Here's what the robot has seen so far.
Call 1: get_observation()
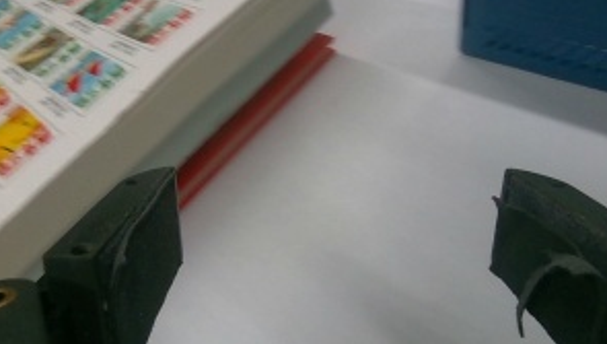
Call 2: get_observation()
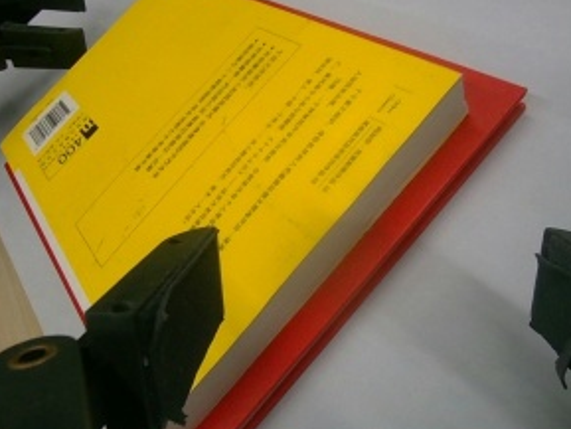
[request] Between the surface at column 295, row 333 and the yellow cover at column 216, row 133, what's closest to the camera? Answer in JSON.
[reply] {"value": "surface at column 295, row 333"}
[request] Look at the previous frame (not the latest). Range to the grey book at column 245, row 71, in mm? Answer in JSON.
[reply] {"value_mm": 190}
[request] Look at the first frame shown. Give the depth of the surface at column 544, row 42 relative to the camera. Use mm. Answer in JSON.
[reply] {"value_mm": 185}
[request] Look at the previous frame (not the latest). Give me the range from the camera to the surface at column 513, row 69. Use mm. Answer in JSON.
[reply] {"value_mm": 203}
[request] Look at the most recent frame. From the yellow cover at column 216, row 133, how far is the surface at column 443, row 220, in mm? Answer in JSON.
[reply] {"value_mm": 96}
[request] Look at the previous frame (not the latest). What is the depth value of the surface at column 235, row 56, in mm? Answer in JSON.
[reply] {"value_mm": 174}
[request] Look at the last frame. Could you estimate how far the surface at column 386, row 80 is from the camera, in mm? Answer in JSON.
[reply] {"value_mm": 148}
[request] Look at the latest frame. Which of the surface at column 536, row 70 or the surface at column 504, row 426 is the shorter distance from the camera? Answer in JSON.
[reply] {"value": "surface at column 504, row 426"}
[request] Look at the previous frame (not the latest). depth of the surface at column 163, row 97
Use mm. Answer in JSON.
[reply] {"value_mm": 160}
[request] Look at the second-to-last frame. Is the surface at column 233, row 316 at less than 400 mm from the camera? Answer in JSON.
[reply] {"value": true}
